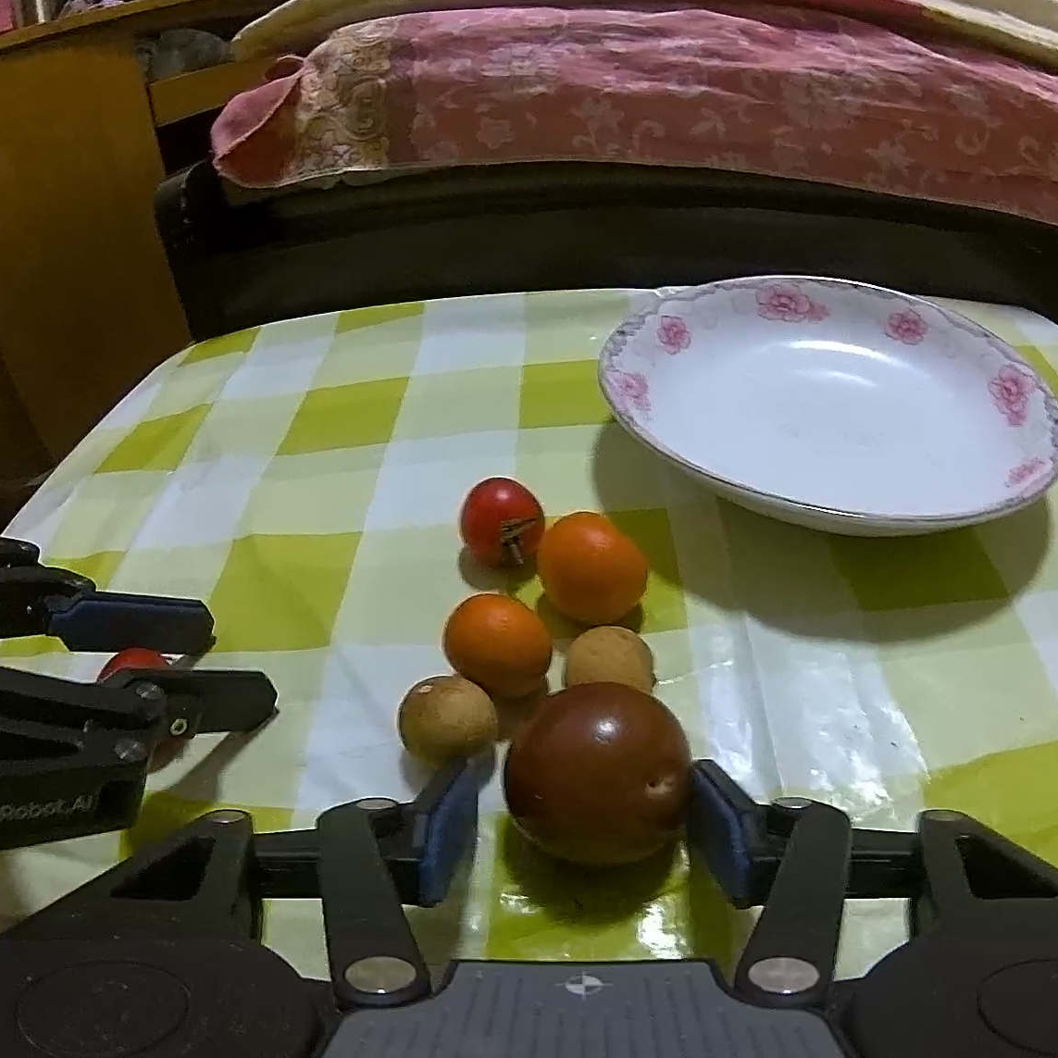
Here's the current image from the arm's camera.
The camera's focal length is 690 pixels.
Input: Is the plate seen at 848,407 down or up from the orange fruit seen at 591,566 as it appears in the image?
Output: up
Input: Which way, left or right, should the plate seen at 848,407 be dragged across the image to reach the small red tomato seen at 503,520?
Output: left
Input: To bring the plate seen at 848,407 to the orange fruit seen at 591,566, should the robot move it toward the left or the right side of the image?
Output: left
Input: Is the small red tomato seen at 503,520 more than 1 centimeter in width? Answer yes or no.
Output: yes
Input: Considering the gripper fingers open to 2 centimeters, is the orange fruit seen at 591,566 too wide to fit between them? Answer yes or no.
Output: yes
